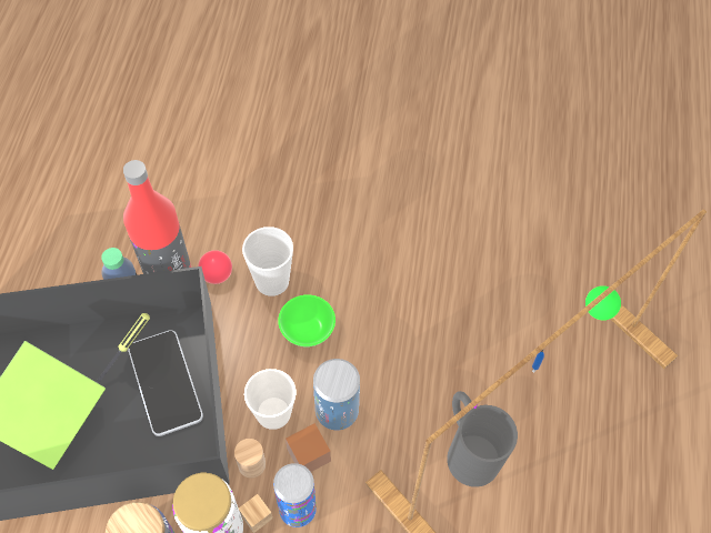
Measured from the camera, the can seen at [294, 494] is 1.2 meters away.
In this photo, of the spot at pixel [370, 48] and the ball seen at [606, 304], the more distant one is the spot at pixel [370, 48].
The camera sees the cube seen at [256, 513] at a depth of 1.3 meters.
